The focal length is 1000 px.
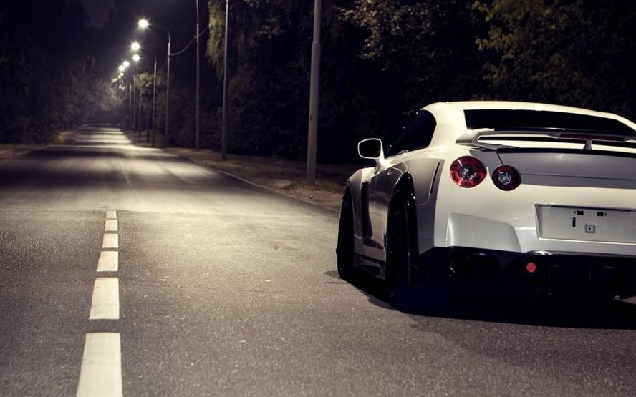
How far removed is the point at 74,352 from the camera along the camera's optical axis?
5.58 metres

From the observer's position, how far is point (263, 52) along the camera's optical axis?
173 feet

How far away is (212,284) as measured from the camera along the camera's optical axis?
8314mm

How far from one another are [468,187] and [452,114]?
1054 millimetres

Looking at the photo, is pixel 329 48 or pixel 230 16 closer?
pixel 329 48

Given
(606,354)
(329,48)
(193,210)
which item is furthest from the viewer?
(329,48)

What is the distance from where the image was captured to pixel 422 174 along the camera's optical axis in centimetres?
702

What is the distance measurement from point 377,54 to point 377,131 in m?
11.6

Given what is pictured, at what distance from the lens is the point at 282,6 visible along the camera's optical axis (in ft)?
148

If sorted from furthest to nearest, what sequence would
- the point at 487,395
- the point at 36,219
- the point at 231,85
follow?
the point at 231,85
the point at 36,219
the point at 487,395

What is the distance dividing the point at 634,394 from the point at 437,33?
20741mm

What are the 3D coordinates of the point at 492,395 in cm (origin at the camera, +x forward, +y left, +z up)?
(480, -84, -95)

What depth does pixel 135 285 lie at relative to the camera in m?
8.16

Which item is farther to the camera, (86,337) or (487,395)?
(86,337)

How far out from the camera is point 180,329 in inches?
248

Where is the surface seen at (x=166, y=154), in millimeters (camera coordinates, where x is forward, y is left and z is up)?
(53348, 8077, 2330)

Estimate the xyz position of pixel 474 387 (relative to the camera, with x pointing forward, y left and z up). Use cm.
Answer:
(496, -78, -94)

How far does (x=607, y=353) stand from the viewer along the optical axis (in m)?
6.01

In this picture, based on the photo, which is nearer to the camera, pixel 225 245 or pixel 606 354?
pixel 606 354

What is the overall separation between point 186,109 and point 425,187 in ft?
232

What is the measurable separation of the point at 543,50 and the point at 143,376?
44.1 ft

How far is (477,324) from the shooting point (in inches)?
270

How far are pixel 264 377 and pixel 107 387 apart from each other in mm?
789
